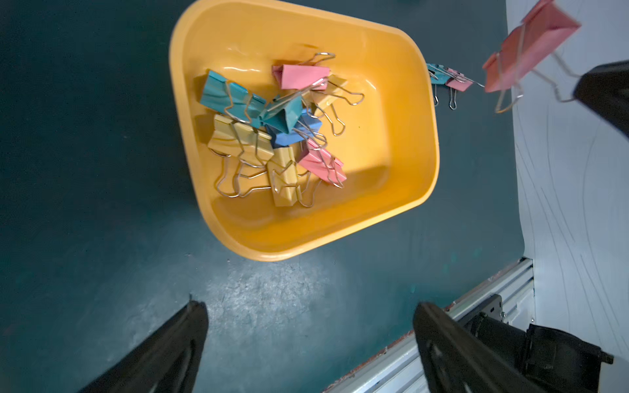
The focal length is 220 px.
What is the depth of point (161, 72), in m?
0.17
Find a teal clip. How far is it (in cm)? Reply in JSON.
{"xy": [215, 99], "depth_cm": 17.2}
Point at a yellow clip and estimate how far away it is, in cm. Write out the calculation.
Position in the image: (223, 142)
Opposite edges: (214, 131), (273, 154)
Size in pixels = sqrt((273 - 214)**2 + (154 - 131)**2) = 63 px
True size ~ 4.8 cm
Depth = focal length * true size / size in pixels = 220 * 4.8 / 63 = 16.8 cm
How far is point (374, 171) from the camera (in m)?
0.27
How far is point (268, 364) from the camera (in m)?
0.21
